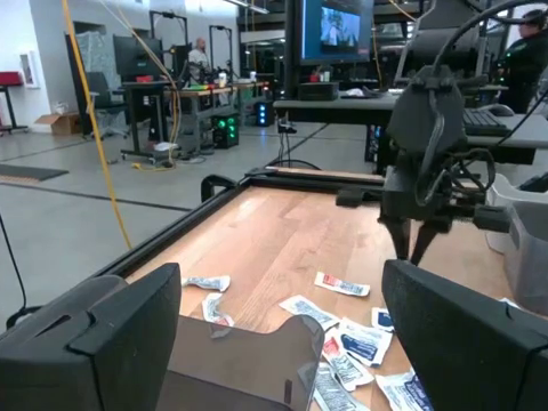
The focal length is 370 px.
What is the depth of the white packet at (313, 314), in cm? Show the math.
Actual size: about 5.9 cm
Edges: (286, 299), (333, 325)
Size in pixels = sqrt((333 - 286)^2 + (325 - 299)^2) = 54 px
Depth = focal length * actual size / size in pixels = 370 * 5.9 / 54 = 40.4 cm
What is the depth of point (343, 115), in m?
1.143
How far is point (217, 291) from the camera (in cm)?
42.7
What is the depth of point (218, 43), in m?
4.965
